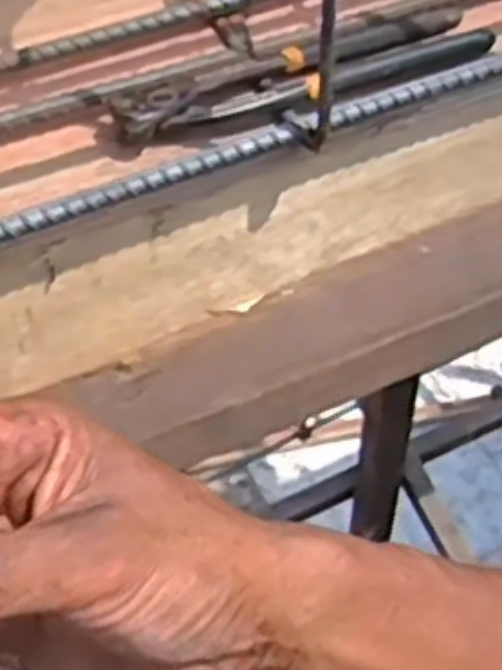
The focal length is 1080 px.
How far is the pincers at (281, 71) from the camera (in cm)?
59.9
